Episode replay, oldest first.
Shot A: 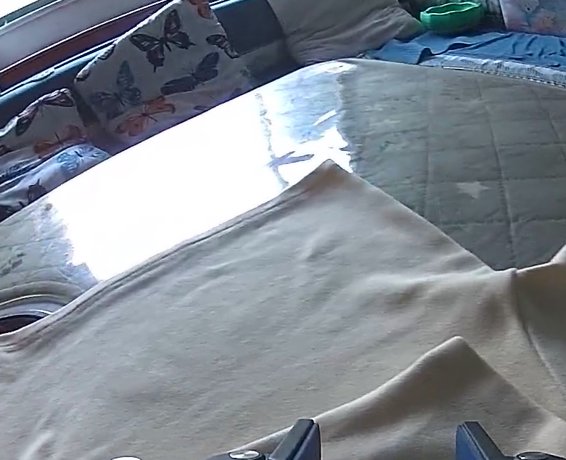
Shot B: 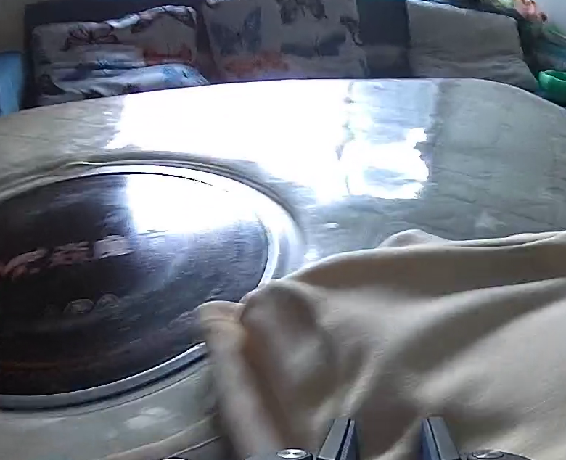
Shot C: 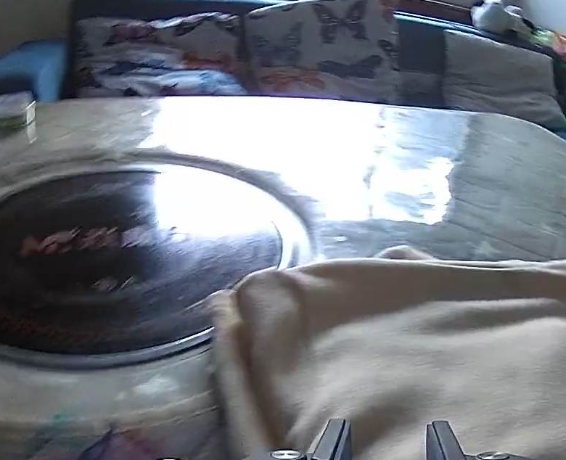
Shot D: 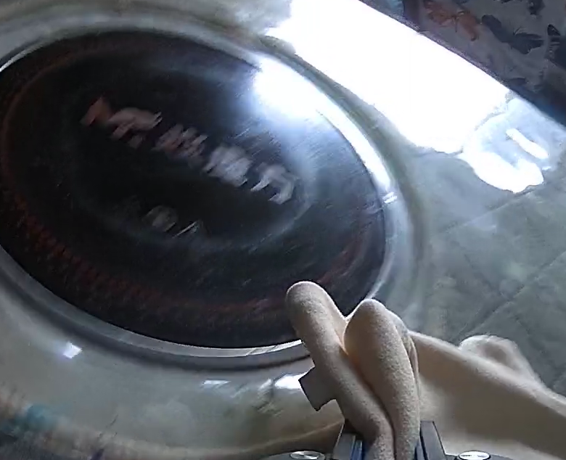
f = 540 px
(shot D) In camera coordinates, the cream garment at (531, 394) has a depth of 19.4 cm.
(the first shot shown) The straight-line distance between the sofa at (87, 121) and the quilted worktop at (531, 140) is 184.4 cm.
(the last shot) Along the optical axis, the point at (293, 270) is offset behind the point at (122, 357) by 6.4 cm.
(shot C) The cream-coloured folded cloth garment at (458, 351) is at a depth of 20.9 cm.
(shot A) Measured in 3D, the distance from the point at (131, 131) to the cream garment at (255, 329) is 178.7 cm.
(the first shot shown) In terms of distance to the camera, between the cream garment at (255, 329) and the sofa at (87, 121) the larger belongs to the sofa.
